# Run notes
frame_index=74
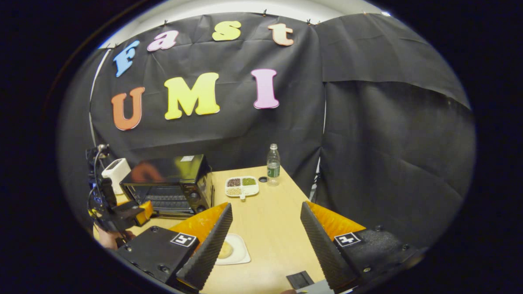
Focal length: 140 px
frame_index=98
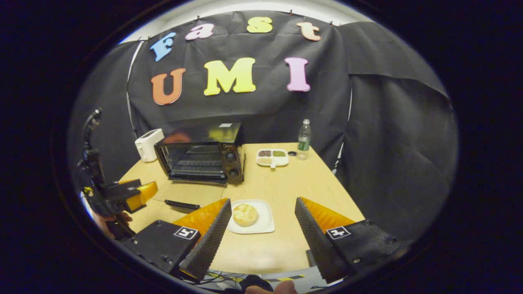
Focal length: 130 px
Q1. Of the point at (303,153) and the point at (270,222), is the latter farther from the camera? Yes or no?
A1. No.

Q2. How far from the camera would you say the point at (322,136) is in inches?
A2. About 36.8 in.

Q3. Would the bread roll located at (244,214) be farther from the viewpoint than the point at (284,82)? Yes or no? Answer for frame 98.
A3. No.

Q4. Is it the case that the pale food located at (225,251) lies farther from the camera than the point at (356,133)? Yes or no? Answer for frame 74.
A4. No.

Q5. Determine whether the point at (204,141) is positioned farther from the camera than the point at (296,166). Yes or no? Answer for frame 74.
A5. No.

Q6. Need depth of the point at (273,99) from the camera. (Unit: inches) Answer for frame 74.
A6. About 33.5 in.

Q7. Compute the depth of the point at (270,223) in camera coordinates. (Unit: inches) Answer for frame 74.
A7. About 16.4 in.

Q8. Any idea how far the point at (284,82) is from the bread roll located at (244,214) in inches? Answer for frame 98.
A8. About 34.3 in.

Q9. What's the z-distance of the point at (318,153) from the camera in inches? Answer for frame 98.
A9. About 39.6 in.

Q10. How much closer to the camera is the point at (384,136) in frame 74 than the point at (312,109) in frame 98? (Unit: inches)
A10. 13.5 in.

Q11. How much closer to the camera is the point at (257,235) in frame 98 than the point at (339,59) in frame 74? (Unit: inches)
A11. 15.0 in.

